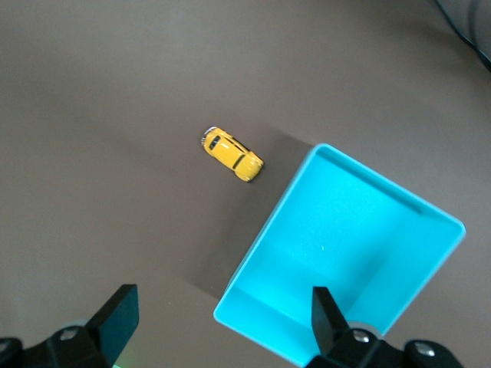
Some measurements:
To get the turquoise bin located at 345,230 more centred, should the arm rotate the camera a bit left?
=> No.
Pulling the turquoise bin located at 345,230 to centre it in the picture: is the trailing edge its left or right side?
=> Right.
